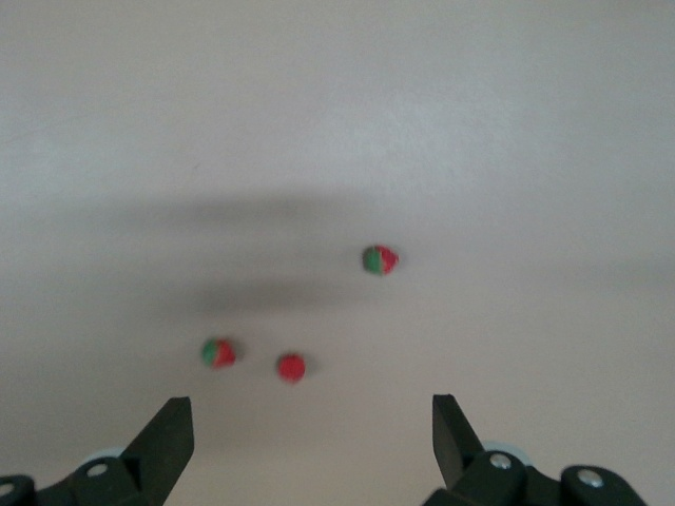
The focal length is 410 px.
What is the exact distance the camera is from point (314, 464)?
50.6cm

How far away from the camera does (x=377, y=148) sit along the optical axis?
16.95 inches

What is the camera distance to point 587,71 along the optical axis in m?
0.416

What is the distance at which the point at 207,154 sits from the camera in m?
0.432

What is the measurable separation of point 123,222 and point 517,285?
444 mm

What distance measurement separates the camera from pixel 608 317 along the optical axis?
0.468 metres

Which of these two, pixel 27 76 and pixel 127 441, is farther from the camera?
pixel 127 441

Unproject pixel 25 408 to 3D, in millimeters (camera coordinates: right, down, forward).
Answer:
(-380, 186, 489)

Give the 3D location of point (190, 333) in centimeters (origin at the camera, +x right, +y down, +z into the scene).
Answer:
(-17.4, 9.2, 47.3)

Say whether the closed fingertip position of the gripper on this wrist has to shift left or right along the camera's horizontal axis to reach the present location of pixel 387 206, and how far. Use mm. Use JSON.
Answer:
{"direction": "right", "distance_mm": 62}

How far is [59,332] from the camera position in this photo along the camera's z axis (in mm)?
471

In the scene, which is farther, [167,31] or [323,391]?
[323,391]

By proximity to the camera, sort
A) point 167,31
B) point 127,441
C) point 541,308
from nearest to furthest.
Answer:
point 167,31
point 541,308
point 127,441

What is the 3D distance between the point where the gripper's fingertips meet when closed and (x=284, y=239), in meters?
0.302

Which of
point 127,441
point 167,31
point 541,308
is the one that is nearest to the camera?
point 167,31

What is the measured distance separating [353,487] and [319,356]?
7.17 inches

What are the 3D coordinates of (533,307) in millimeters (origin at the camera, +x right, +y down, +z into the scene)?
(221, 60, 465)

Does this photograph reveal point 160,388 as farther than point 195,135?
Yes

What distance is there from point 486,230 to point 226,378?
0.346 metres

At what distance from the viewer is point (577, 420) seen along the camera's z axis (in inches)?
19.42

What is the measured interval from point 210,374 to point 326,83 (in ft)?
1.161

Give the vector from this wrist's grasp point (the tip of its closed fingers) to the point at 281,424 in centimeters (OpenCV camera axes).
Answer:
(-6.1, 14.7, 33.3)

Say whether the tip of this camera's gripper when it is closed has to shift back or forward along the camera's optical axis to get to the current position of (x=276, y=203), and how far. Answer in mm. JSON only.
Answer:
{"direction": "forward", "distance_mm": 279}

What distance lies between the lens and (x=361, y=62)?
41.5 cm

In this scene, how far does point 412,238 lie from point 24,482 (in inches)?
15.41

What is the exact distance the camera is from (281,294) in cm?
46.4

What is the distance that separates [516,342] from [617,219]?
175 millimetres
